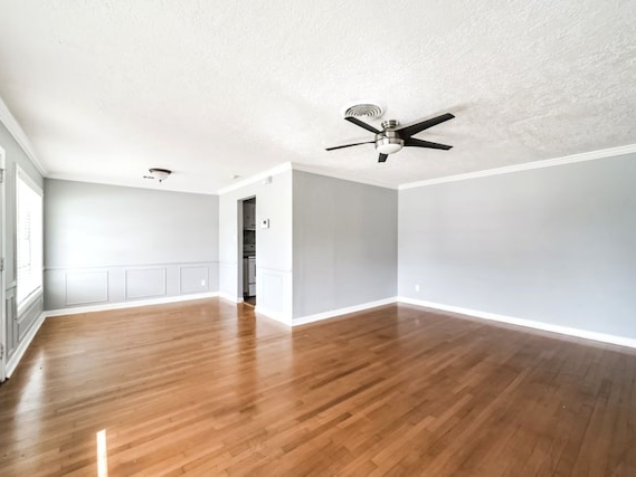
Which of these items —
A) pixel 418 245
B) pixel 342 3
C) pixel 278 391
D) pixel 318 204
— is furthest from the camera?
pixel 418 245

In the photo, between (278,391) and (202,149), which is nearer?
(278,391)

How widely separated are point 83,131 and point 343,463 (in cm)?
381

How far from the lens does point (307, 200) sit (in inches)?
174

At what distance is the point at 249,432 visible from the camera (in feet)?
6.19

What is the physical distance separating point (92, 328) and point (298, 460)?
3.98 meters

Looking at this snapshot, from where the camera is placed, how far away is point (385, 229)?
5698 mm

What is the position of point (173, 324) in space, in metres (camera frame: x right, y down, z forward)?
(-2.24, 1.33, 4.27)

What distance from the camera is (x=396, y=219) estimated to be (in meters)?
5.97

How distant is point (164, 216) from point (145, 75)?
14.7 feet

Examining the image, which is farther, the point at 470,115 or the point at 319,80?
the point at 470,115

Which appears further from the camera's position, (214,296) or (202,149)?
(214,296)

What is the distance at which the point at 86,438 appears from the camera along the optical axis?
5.89 ft

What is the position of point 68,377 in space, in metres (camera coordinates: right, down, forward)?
(-2.40, 1.33, 2.62)

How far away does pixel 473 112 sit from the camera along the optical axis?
2586 millimetres

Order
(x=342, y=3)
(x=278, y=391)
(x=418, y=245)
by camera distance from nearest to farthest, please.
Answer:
(x=342, y=3), (x=278, y=391), (x=418, y=245)

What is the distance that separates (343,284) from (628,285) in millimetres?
3649

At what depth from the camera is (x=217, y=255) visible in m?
6.54

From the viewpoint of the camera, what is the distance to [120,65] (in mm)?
1811

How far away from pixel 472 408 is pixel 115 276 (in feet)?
19.5

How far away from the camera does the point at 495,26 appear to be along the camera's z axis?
156cm

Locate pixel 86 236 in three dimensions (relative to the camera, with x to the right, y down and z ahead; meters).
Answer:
(-4.24, -0.04, 5.00)

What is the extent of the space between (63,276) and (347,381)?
17.2 ft
